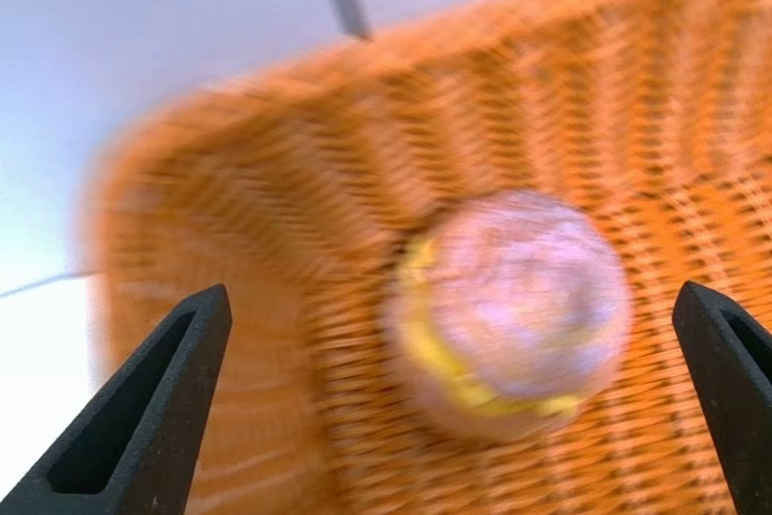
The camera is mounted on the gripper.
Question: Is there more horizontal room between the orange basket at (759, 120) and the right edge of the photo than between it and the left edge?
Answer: No.

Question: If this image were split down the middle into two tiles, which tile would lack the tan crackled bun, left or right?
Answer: Left.

